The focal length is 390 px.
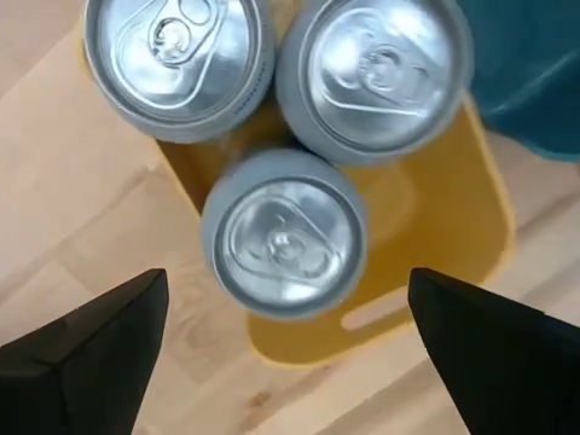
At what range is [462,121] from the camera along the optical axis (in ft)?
0.61

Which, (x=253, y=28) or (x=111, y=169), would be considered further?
(x=111, y=169)

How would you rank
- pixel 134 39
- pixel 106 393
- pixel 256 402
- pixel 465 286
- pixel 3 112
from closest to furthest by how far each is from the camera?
pixel 106 393
pixel 465 286
pixel 134 39
pixel 3 112
pixel 256 402

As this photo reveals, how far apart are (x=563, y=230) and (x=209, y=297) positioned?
25.2 cm

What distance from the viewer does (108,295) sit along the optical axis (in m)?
0.09

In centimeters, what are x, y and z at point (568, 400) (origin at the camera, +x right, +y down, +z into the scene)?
(4.3, 2.9, 6.4)

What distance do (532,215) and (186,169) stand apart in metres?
0.23

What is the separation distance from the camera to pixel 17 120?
9.01 inches

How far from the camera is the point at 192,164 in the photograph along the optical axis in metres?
0.24

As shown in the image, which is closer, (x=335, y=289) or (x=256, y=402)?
(x=335, y=289)

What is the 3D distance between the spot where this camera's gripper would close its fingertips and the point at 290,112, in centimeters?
6.2

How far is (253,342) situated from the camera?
0.20 meters

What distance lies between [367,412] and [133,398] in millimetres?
275

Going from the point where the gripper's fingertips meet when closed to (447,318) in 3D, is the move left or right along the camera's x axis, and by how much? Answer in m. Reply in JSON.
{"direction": "right", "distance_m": 0.036}

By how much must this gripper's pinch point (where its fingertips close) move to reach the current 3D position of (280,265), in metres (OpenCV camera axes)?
(-0.004, -0.003, 0.031)

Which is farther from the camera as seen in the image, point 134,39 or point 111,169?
point 111,169

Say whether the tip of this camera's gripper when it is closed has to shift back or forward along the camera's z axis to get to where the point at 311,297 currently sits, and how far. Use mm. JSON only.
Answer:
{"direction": "forward", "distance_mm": 36}

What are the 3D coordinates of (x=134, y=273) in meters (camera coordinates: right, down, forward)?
(-0.108, 0.039, 0.263)

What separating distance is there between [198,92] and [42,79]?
16.2 centimetres

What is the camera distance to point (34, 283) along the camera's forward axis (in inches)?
10.12

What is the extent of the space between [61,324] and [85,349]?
0.46 inches

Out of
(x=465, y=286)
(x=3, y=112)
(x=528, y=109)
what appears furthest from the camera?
(x=528, y=109)

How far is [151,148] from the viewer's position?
24.3 centimetres

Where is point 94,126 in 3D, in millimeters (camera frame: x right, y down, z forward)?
(-123, -57, 235)

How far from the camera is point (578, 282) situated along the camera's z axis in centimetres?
30.0

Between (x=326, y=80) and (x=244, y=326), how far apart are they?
20.3 centimetres

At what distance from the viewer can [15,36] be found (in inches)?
8.54
